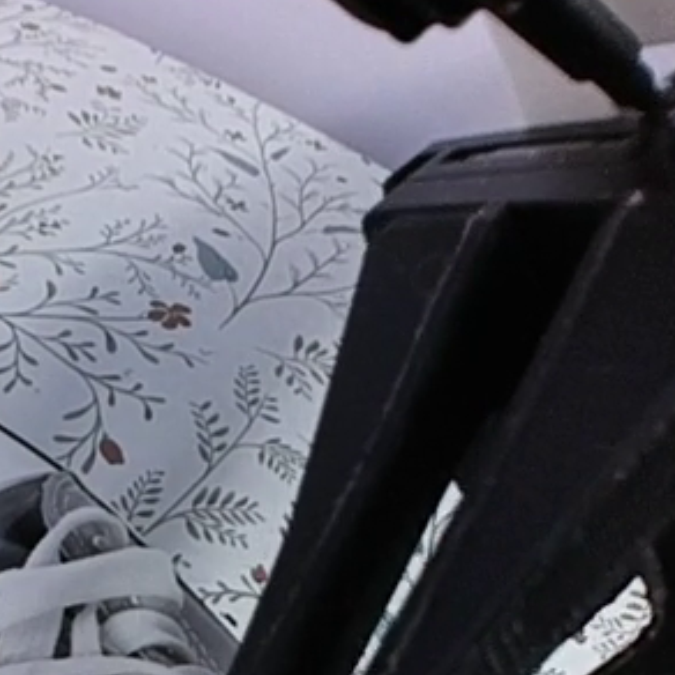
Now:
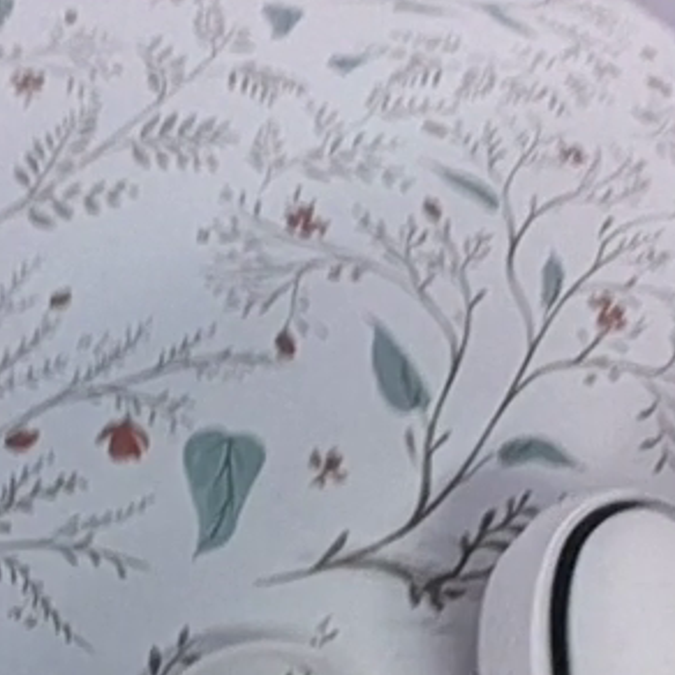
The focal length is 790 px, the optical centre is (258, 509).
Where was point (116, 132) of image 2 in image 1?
out of view
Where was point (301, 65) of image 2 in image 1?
out of view
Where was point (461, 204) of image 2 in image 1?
out of view
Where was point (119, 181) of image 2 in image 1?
out of view
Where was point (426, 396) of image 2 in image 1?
out of view
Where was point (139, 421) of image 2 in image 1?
out of view
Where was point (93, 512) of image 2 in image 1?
out of view
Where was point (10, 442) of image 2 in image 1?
out of view
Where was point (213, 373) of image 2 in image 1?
out of view
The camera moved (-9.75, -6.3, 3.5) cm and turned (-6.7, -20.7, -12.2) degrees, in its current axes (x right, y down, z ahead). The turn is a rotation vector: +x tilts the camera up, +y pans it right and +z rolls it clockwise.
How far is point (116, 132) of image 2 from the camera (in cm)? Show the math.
Same point in image 1: out of view, so can't triangulate
Depth ≈ 23.5 cm
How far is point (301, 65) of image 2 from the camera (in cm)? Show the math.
Same point in image 1: out of view, so can't triangulate
Depth ≈ 27.2 cm
